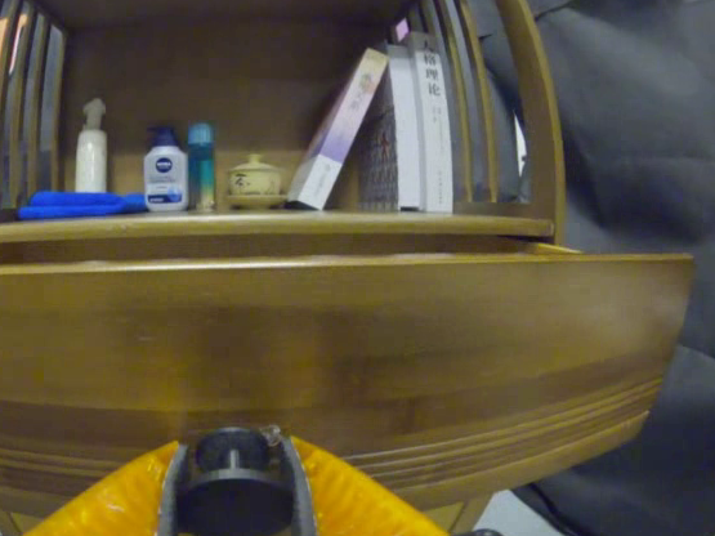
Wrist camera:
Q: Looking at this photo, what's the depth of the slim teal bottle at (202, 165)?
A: 54.6 cm
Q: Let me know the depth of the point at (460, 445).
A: 17.5 cm
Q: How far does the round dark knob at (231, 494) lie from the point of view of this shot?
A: 9.6 cm
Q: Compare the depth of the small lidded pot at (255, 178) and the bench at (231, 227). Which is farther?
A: The small lidded pot
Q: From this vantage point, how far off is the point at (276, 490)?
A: 10.0 cm
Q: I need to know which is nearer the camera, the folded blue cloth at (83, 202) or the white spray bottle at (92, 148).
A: The folded blue cloth
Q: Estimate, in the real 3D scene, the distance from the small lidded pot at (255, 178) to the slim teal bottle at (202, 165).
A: 9.4 cm
